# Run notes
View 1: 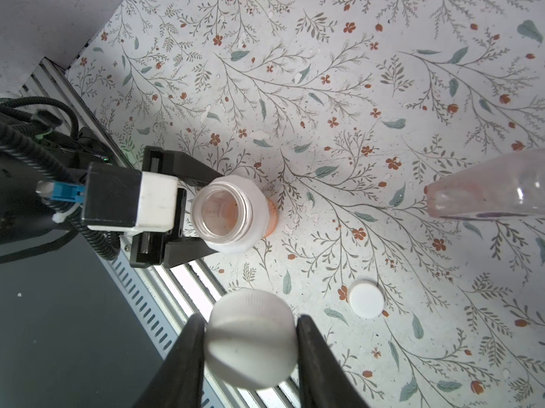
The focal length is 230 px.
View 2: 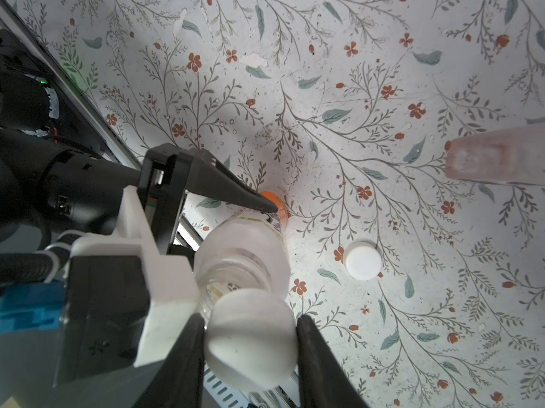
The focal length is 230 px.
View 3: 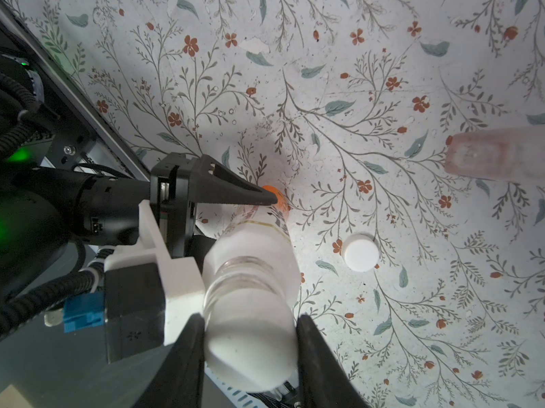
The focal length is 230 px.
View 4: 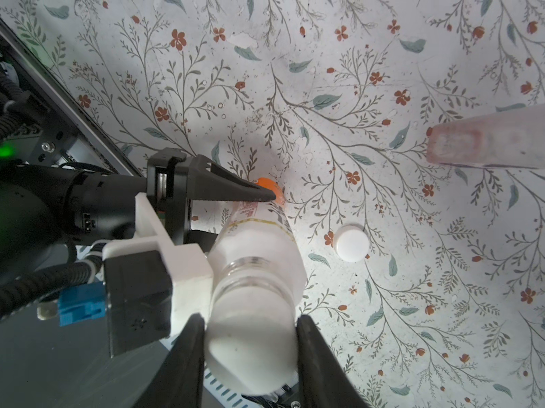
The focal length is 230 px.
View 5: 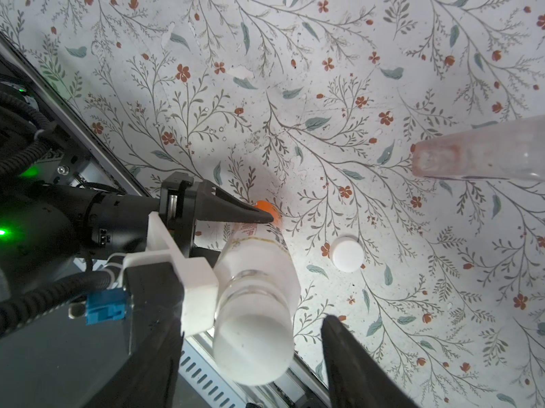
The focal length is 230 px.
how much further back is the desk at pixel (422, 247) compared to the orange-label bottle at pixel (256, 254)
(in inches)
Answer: 6.6
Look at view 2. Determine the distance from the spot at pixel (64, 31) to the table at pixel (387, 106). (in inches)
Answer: 16.1
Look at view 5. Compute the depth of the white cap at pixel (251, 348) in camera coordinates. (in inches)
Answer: 4.1
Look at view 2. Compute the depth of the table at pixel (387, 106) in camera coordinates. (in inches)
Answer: 10.2
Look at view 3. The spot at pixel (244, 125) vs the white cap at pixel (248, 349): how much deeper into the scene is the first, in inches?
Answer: 6.9
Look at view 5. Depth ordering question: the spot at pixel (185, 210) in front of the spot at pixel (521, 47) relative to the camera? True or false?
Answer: True
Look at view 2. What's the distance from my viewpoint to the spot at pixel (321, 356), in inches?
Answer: 3.0
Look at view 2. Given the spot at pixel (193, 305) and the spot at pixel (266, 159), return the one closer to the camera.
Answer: spot at pixel (193, 305)
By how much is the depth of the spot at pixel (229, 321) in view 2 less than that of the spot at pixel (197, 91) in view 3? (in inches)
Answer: 6.7
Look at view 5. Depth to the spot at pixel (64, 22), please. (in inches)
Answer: 10.2
